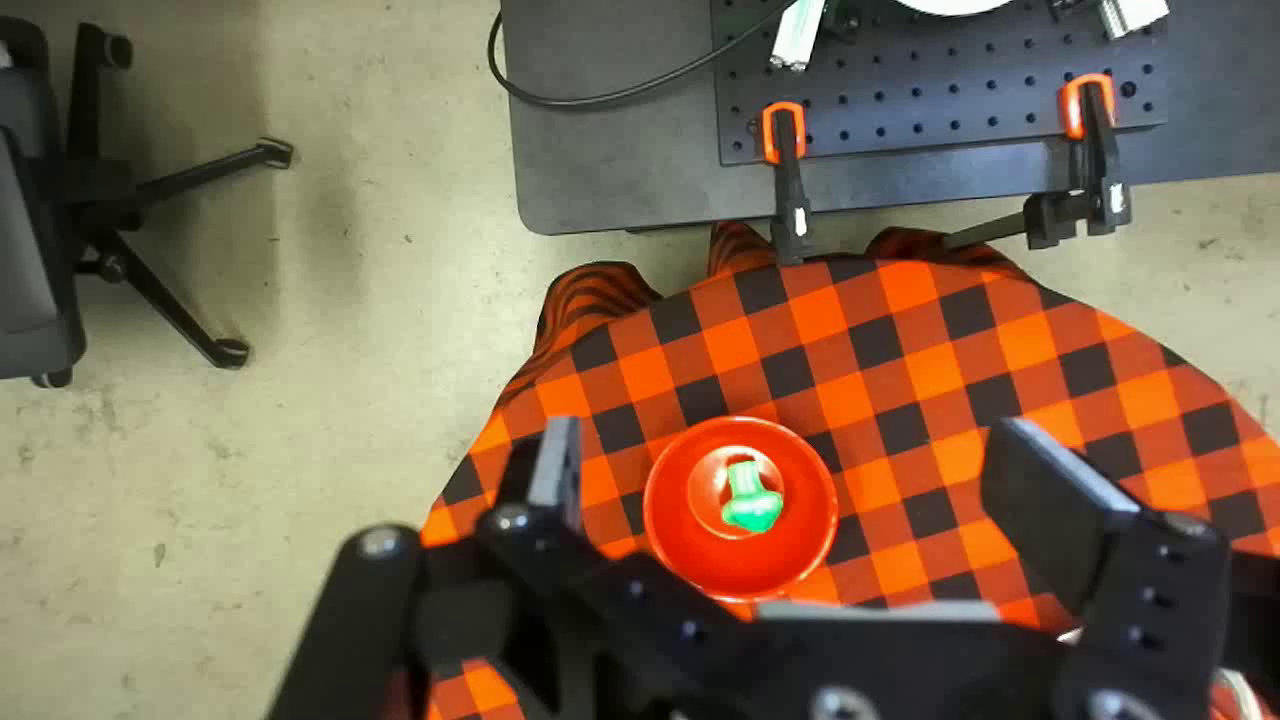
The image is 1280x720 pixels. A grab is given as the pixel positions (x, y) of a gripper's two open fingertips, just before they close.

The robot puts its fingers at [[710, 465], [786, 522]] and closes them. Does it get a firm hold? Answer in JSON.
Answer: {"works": true}

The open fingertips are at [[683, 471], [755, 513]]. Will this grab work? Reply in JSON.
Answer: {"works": false, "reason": "finger_hits_object"}

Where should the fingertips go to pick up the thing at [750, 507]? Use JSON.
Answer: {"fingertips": [[717, 486], [792, 494]]}

